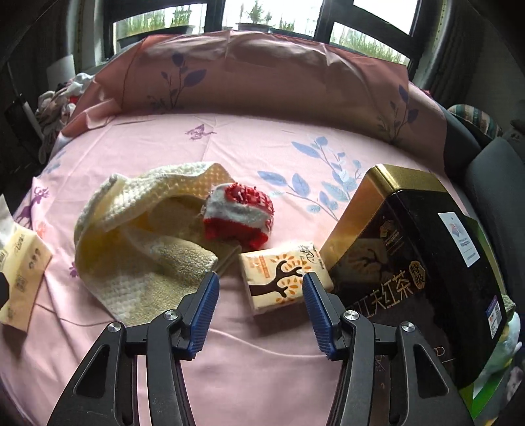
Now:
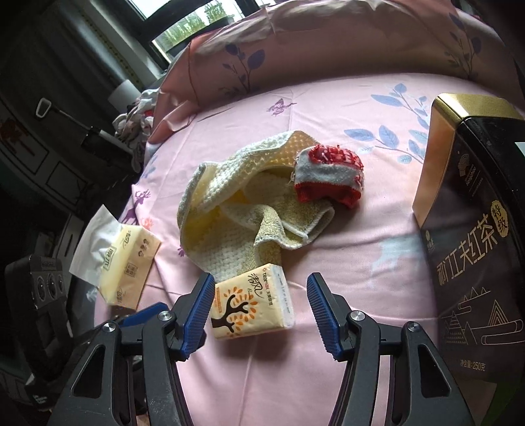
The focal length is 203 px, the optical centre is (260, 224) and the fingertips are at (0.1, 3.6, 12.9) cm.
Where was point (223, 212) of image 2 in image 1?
[123, 235]
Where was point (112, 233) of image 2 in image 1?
[5, 233]
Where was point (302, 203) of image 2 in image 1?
[209, 239]
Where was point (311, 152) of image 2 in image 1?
[228, 189]
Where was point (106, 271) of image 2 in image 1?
out of view
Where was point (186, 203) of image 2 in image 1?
[88, 217]
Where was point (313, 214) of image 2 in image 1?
[219, 252]
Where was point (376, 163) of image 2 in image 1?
[285, 208]
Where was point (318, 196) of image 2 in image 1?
[226, 234]
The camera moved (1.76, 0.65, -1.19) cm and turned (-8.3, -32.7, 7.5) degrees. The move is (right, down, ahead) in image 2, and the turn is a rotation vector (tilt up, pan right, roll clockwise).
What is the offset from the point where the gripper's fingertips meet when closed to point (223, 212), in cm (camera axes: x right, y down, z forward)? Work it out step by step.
Same point in image 1: (123, 235)
Lens distortion: too large to triangulate
Estimated depth ≈ 22.0 cm
Right of the camera = (x - centre x) · depth / focal length = (223 - 260) · 22.0 / 203 = -4.0 cm
Down from the camera = (y - centre y) · depth / focal length = (212 - 224) · 22.0 / 203 = -1.3 cm
From the fingertips = (right, down, depth) - fingertips = (-4.0, -1.3, 22.0) - (0.1, 3.6, 12.9) = (-4.1, -4.9, 9.1) cm
If I closed now, would that point be between the fingertips? no
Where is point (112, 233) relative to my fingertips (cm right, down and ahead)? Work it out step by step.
Same point in image 1: (5, 233)
Lens distortion: too large to triangulate
Estimated depth ≈ 24.9 cm
Right of the camera ≈ -22.7 cm
Down from the camera ≈ 1.4 cm
From the fingertips = (right, down, depth) - fingertips = (-22.7, 1.4, 24.9) - (0.1, 3.6, 12.9) = (-22.8, -2.2, 12.0) cm
If I closed now, would that point be between the fingertips? no
